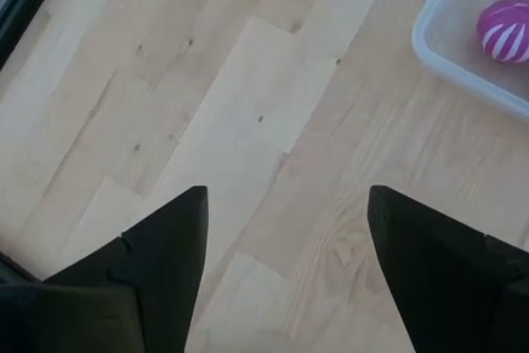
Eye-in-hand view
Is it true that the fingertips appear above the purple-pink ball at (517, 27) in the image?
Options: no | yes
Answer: no
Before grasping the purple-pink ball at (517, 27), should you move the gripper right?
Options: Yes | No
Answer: Yes
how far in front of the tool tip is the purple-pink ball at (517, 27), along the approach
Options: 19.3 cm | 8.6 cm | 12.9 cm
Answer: 19.3 cm
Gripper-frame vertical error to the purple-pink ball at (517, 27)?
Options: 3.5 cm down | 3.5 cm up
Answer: 3.5 cm up
